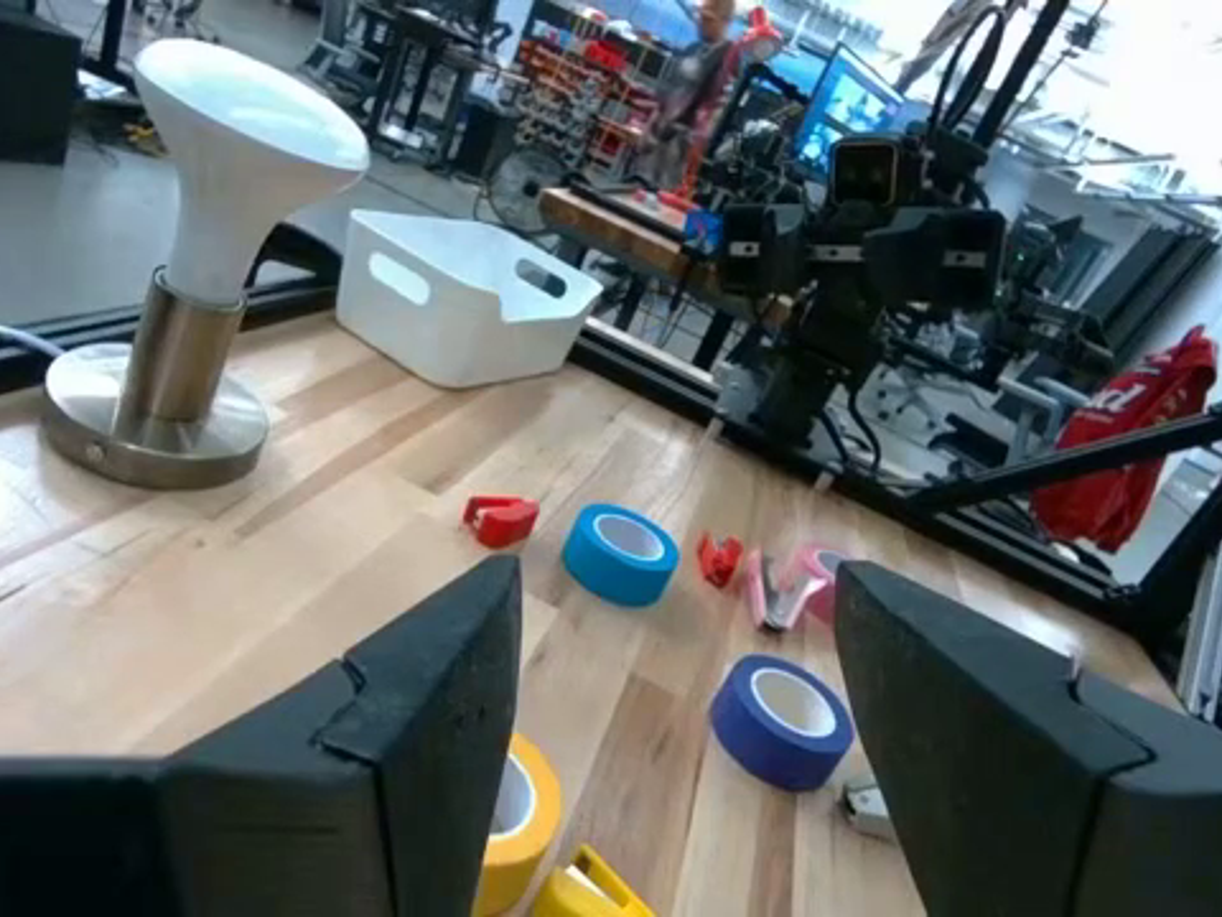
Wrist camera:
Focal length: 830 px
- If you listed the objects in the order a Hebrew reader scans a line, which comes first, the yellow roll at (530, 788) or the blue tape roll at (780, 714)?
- the blue tape roll
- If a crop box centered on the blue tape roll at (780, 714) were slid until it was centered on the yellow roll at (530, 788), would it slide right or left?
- left
